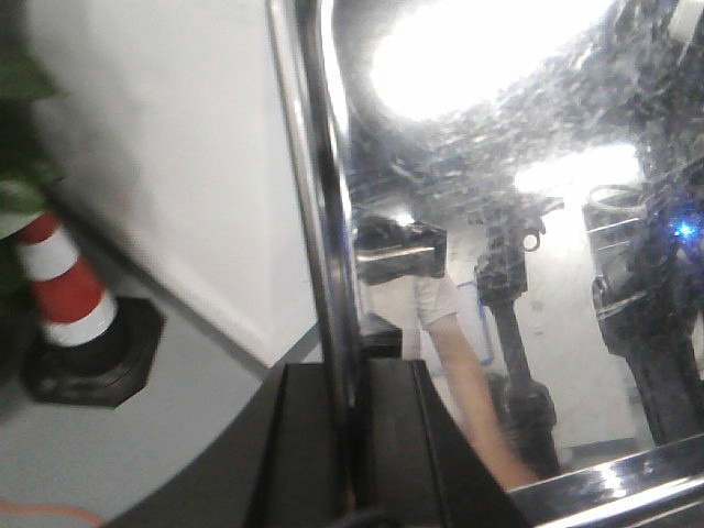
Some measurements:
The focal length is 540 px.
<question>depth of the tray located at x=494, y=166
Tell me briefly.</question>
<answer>Its depth is about 152 mm.</answer>
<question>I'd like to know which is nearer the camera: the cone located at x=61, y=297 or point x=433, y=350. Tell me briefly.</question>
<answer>I'd say point x=433, y=350.</answer>
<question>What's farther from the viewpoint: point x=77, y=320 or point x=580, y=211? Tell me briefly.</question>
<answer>It would be point x=77, y=320.</answer>
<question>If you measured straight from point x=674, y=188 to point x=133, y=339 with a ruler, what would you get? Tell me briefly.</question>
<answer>Roughly 1182 mm.</answer>
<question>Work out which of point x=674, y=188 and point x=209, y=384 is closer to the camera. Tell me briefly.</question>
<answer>point x=674, y=188</answer>
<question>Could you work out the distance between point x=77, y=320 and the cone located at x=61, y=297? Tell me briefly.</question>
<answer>About 60 mm, straight-line.</answer>
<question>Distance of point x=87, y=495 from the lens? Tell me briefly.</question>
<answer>The depth is 1047 mm.</answer>
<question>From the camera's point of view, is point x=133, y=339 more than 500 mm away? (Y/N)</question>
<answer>Y</answer>
